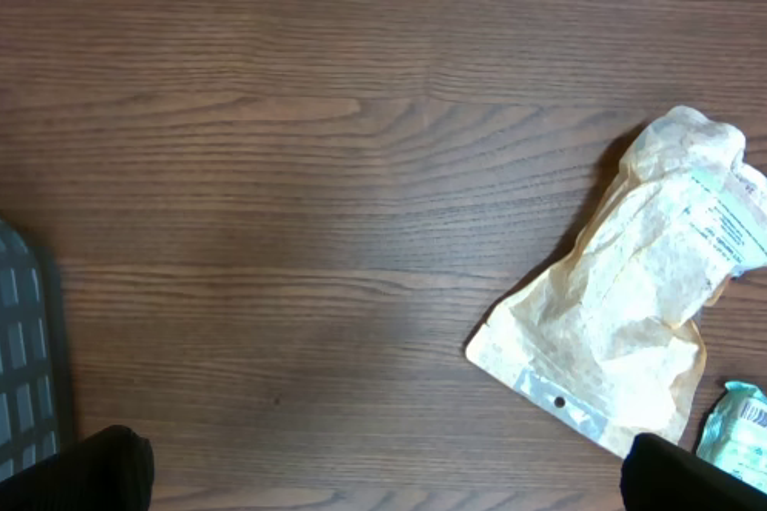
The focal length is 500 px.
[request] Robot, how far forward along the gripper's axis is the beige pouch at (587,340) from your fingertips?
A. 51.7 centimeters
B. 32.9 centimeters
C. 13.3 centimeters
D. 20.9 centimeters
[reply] D. 20.9 centimeters
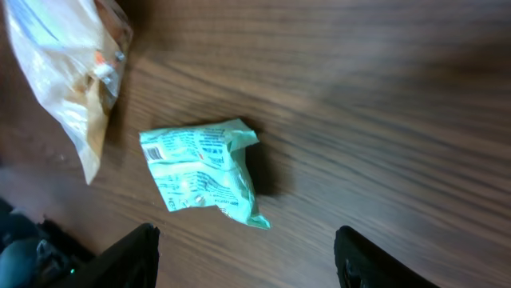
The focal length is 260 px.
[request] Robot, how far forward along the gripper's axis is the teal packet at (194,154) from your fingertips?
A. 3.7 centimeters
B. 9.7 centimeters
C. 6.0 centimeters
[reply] B. 9.7 centimeters
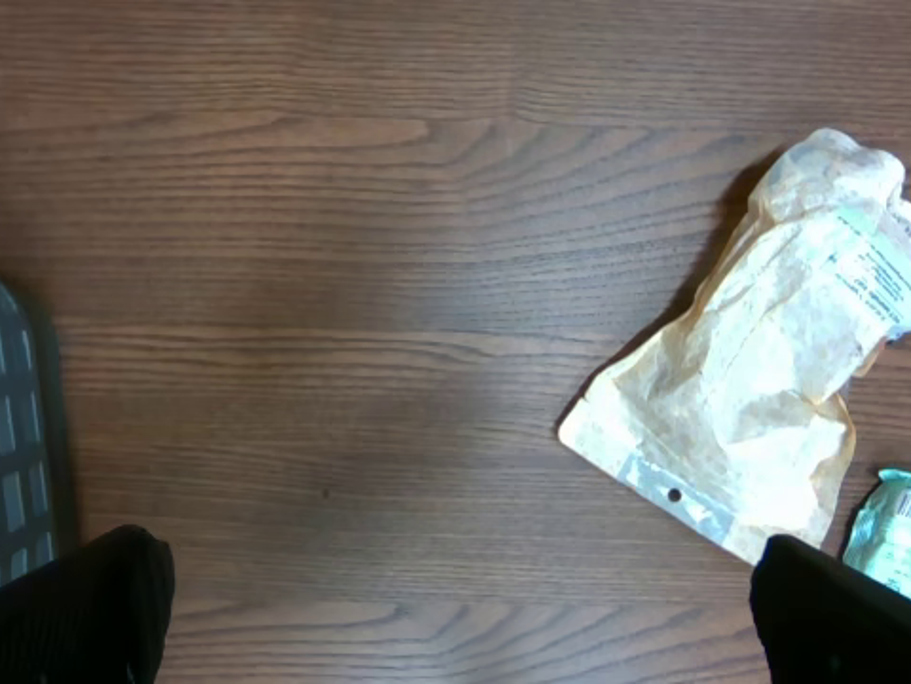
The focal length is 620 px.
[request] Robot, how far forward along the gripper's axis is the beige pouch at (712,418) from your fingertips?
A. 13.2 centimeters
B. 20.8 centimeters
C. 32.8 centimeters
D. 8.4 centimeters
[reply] B. 20.8 centimeters
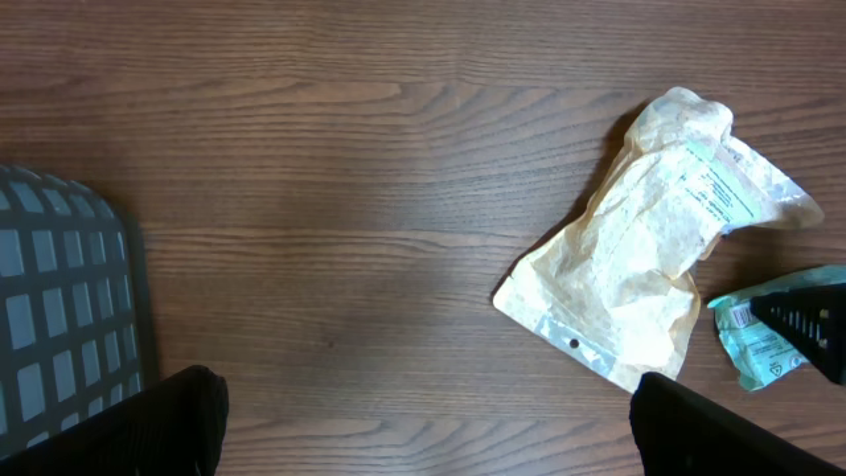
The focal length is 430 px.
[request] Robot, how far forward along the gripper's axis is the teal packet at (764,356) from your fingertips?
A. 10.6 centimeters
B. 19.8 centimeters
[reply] B. 19.8 centimeters
